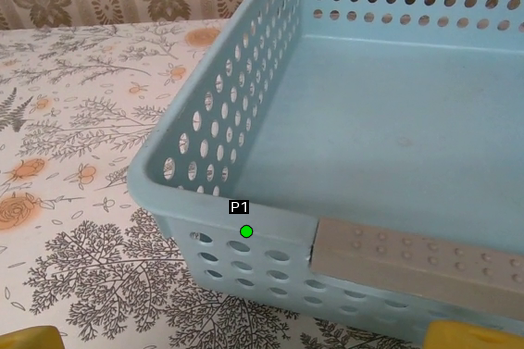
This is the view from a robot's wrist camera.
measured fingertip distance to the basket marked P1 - 2.9 cm.
